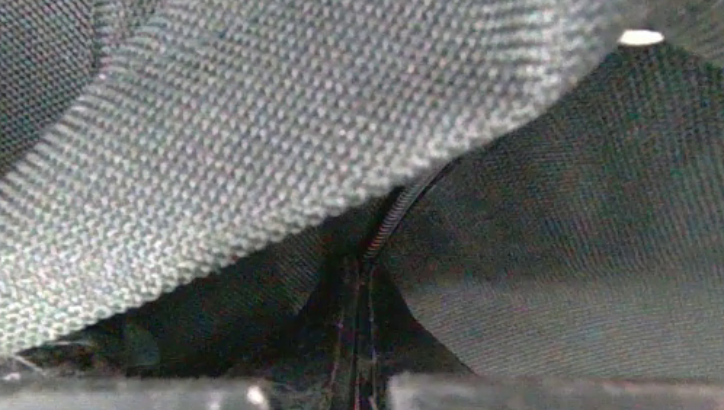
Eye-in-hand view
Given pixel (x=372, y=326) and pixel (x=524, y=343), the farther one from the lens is pixel (x=524, y=343).
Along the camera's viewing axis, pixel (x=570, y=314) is 14 centimeters out.
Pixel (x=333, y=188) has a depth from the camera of 5 centimeters.
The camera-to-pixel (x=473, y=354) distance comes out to 14 centimeters.
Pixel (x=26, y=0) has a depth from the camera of 10 centimeters.
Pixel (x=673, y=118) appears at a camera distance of 11 centimeters.
